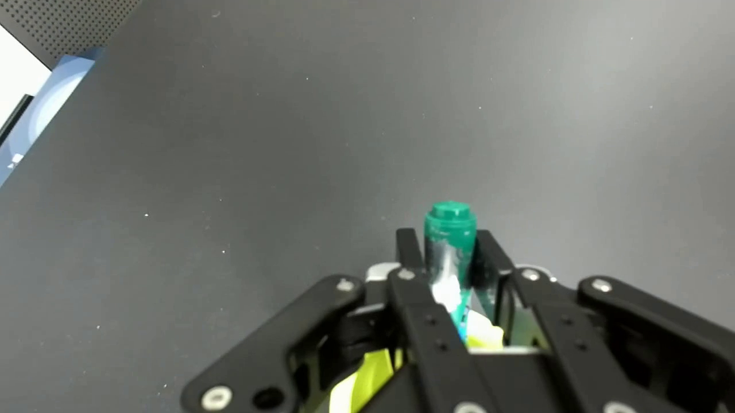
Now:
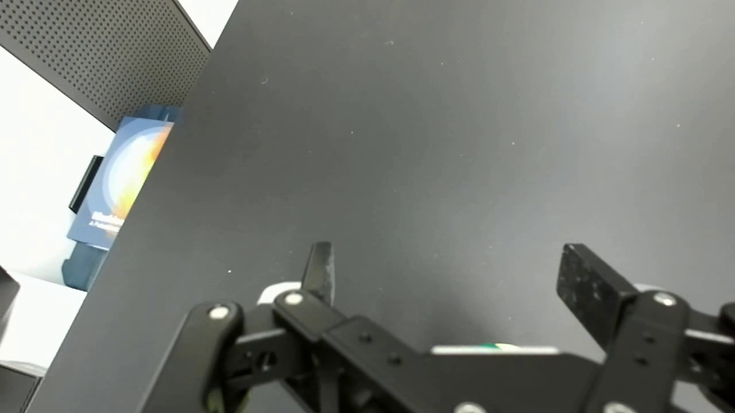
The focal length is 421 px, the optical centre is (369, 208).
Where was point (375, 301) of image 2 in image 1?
[310, 261]
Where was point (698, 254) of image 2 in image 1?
[659, 238]
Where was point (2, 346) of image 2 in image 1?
out of view
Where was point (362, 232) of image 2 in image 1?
[305, 185]
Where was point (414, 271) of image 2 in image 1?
[358, 232]
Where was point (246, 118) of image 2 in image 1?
[189, 50]
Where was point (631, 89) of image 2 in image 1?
[607, 64]
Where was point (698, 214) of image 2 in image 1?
[663, 197]
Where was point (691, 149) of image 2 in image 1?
[661, 131]
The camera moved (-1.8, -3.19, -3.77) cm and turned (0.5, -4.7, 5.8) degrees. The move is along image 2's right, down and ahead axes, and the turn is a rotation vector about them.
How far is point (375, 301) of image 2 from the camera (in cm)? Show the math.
Same point in image 1: (310, 261)
Lens distortion: small
Without the rotation = (310, 261) rotated by (-0.5, 4.7, -5.8) degrees = (351, 268)
Disparity in y = 268 − 301 = -33 px
Pixels from centre = 268 − 208 = 60 px
Depth = (focal length × move down − pixels from centre × move ahead) ÷ disparity = (421 × (-3.19) − 60 × (-3.77)) ÷ (-33) = (-1342.99 − (-226.2)) ÷ (-33) = -1116.79 ÷ (-33) = 33.8 cm
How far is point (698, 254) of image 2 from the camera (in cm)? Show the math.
Same point in image 1: (659, 238)
Lens distortion: small
Without the rotation = (659, 238) rotated by (-0.5, 4.7, -5.8) degrees = (715, 211)
Disparity in y = 211 − 254 = -43 px
Pixels from centre = 211 − 208 = 3 px
Depth = (focal length × move down − pixels from centre × move ahead) ÷ disparity = (421 × (-3.19) − 3 × (-3.77)) ÷ (-43) = (-1342.99 − (-11.31)) ÷ (-43) = -1331.68 ÷ (-43) = 31.0 cm
